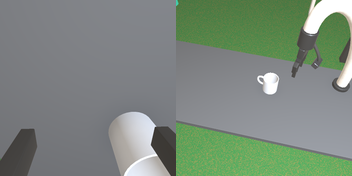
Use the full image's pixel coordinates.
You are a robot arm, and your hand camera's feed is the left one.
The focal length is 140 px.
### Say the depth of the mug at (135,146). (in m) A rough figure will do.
I'd estimate 0.17 meters.

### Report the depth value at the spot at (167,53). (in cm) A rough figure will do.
It's 20 centimeters away.

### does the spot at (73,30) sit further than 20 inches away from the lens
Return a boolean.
false

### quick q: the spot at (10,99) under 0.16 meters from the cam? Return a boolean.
false

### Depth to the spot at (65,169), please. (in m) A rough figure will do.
Somewhere near 0.27 meters.

